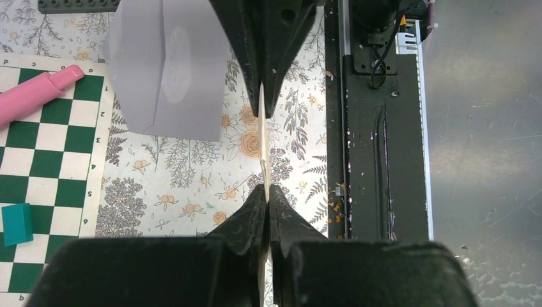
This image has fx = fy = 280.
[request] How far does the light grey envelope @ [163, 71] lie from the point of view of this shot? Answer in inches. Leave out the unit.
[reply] 14.6
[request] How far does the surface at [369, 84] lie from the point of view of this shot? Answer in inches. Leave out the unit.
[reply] 16.8
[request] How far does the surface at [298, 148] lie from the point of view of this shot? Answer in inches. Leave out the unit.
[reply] 16.0
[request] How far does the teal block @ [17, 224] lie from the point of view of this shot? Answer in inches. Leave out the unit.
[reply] 13.6
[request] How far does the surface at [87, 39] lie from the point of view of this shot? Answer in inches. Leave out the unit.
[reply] 15.5
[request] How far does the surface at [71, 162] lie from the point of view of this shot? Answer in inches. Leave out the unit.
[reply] 14.7
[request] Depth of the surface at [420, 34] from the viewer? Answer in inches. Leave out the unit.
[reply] 17.5
